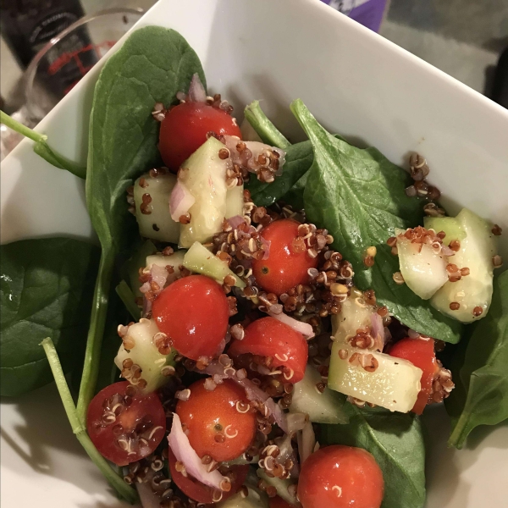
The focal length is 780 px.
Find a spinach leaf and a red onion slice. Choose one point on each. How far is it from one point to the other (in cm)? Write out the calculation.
Spinach leaf: at (124, 151), depth ≈ 24.2 cm
Red onion slice: at (190, 456), depth ≈ 22.8 cm
Offset across the image ≈ 9.4 cm
Depth offset = 24.2 - 22.8 = 1.4 cm
Straight-line distance = √(offset across the image² + depth offset²) = √(9.4² + 1.4²) = 9.5 cm
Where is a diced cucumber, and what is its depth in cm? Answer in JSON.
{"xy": [477, 270], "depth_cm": 23.5}
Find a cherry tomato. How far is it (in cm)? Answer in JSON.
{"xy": [193, 315], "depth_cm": 22.1}
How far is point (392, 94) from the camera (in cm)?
23.3
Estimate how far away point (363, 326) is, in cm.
23.1
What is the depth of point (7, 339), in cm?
24.7
